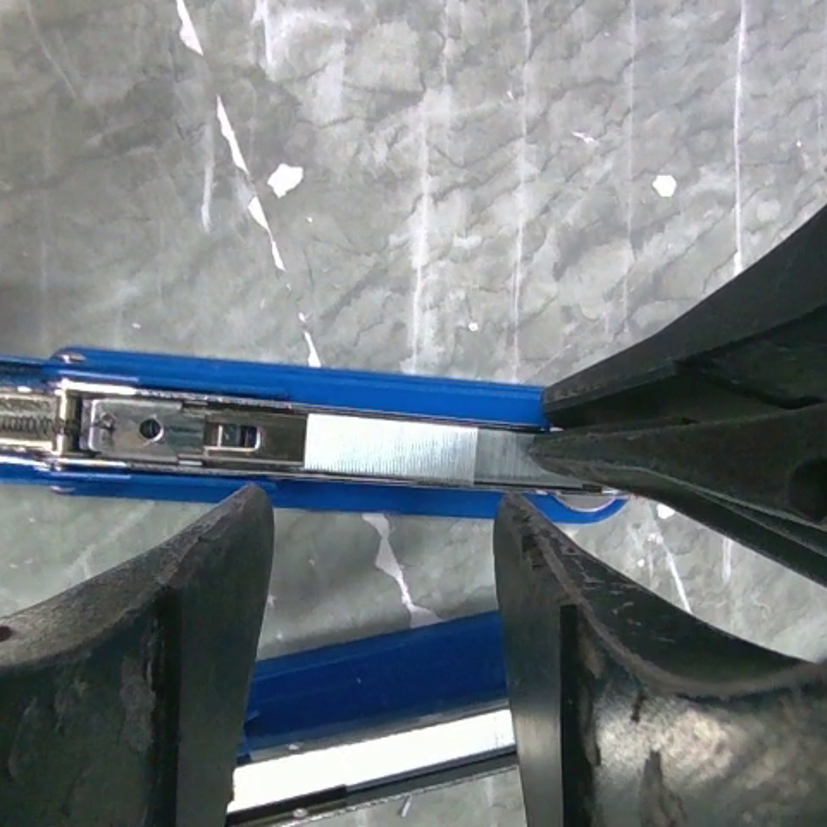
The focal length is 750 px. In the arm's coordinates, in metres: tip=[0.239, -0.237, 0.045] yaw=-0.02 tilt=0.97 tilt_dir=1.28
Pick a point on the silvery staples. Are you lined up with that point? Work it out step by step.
Silvery staples: pixel (391, 443)
Where the gripper would land if lowered vertically: (346, 495)
Error right in the image ≈ 0.005 m
Error up in the image ≈ 0.013 m
Image right, in the arm's axes = (cos(yaw), sin(yaw)) = (cos(-0.02), sin(-0.02)) = (1.000, -0.020)
Image up, in the arm's axes = (-sin(yaw), cos(yaw)) = (0.020, 1.000)
Move = error right × image right + error up × image up = 0.005 × (1.000, -0.020) + 0.013 × (0.020, 1.000) = (0.005, 0.013) m
Target = tip + move = (0.239, -0.237) + (0.005, 0.013) = (0.244, -0.224) m
Distance to move = √(0.005² + 0.013²) = 0.014 m
Lined up (within 0.02 m)? 0.014 < 0.02, so yes
